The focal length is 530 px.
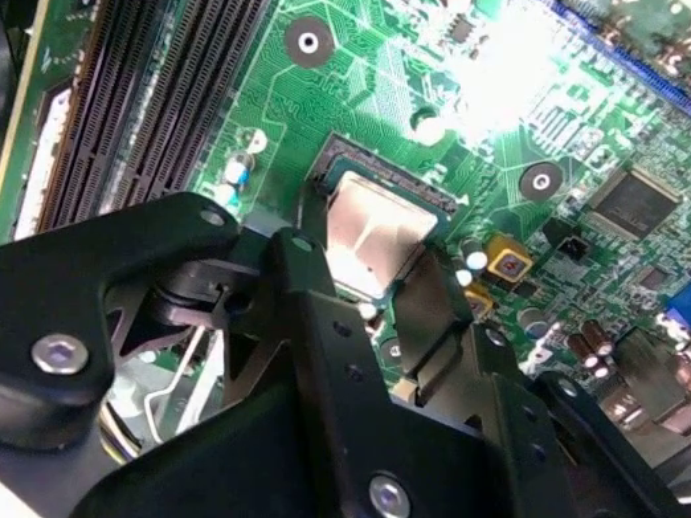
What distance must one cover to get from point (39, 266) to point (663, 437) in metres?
0.175

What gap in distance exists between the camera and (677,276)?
171mm

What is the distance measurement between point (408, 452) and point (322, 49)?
3.91 inches

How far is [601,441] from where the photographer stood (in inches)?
4.25

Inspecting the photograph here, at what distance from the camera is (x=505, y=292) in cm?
17.3

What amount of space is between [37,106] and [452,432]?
0.340 feet

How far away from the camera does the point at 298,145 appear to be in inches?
5.68

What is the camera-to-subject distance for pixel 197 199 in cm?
11.2

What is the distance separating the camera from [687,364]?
17.0 cm

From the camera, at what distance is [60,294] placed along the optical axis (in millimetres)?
73

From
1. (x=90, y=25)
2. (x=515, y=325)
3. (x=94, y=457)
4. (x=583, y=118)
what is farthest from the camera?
(x=515, y=325)

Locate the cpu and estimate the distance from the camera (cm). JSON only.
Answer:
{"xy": [373, 224], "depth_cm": 15.0}

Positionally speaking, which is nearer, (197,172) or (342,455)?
(342,455)

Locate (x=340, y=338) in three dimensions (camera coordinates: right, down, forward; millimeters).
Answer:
(-1, 13, 87)

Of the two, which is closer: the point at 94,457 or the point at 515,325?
the point at 94,457

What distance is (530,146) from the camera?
146mm

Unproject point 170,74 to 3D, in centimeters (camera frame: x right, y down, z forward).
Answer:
(-4.4, -4.6, 13.1)

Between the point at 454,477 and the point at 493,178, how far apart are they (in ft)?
0.309
